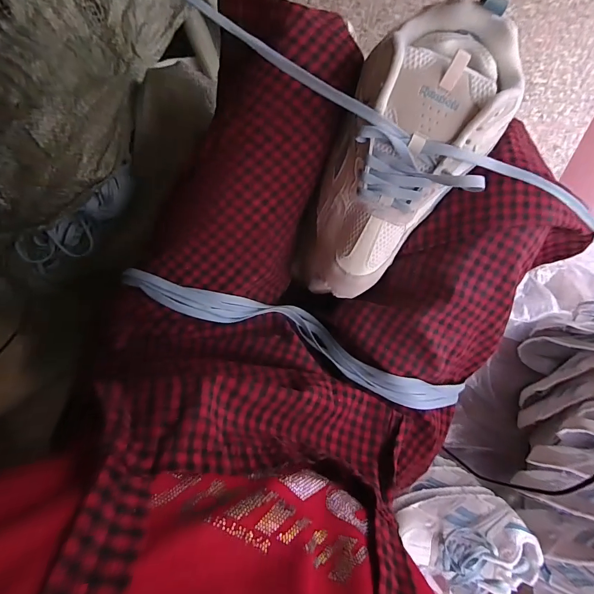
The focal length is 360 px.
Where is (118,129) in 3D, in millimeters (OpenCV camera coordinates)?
(-204, -191, 415)

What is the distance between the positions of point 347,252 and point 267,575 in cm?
23.2

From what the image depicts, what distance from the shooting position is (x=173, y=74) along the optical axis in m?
0.43

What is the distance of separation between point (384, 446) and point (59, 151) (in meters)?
0.45

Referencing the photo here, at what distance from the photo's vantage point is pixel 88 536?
0.16 m

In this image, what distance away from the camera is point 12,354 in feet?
2.03

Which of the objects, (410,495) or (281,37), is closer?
(281,37)

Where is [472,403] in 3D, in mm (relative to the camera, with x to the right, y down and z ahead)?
(360, 218, 746)

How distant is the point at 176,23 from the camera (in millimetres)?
526

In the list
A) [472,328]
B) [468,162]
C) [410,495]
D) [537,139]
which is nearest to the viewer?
[468,162]

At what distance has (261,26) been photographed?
31.4cm

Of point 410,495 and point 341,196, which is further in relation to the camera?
point 410,495

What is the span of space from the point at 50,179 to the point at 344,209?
325 mm

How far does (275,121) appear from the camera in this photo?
0.983 ft

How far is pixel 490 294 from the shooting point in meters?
0.32

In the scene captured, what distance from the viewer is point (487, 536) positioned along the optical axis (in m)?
0.56

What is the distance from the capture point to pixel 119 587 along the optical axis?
0.15 meters

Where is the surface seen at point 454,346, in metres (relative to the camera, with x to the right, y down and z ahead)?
(0.147, 0.046, 0.341)

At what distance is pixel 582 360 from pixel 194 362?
0.71m

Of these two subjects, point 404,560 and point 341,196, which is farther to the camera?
point 341,196

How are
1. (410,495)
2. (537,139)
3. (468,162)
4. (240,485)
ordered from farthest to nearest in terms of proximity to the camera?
(537,139)
(410,495)
(468,162)
(240,485)

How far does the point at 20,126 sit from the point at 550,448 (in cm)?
85.9

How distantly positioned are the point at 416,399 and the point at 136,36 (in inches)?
22.13
